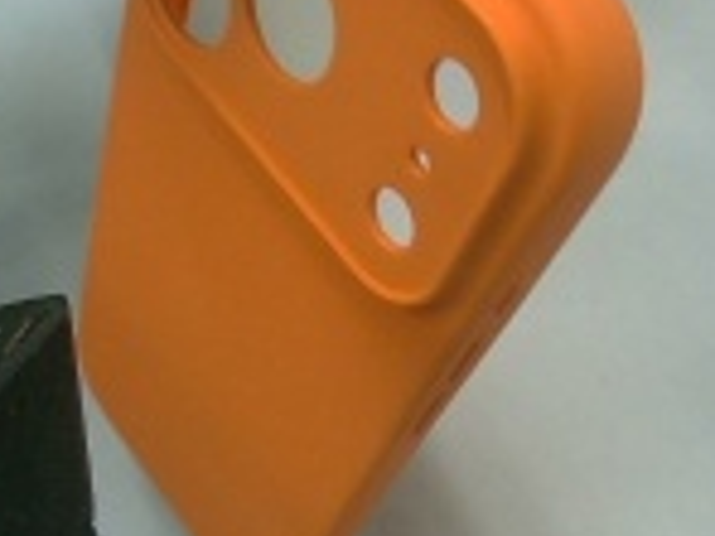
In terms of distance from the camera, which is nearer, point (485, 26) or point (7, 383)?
point (7, 383)

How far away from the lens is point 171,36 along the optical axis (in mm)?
154

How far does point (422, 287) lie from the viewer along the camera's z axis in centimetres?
13.0

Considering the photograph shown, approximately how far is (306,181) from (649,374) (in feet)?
0.456

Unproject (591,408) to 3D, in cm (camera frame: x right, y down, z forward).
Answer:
(5.7, 3.4, 25.0)

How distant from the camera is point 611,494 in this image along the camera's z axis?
234mm

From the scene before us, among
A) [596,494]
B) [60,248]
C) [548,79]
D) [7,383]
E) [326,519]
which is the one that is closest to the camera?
[7,383]

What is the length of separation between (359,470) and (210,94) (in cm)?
5.9

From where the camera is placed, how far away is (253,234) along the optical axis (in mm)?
155

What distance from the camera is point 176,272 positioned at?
0.579 ft

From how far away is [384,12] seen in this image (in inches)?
4.68

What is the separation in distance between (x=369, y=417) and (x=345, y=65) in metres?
0.051

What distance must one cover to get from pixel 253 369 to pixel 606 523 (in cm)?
10.3

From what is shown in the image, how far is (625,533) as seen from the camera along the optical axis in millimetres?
228

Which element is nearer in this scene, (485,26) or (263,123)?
(485,26)

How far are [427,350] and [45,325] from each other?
0.185 feet

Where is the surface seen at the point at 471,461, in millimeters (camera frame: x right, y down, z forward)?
(28, 47, 253)

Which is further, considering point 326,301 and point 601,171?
point 326,301

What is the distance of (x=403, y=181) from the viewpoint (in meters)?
0.126

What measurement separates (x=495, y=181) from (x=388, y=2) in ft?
0.075

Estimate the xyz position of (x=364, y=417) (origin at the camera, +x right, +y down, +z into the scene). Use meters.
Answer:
(0.001, 0.022, 0.150)

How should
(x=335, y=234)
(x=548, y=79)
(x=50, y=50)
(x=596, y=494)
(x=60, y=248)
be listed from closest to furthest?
(x=548, y=79), (x=335, y=234), (x=596, y=494), (x=60, y=248), (x=50, y=50)

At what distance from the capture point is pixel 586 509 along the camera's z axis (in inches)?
9.22
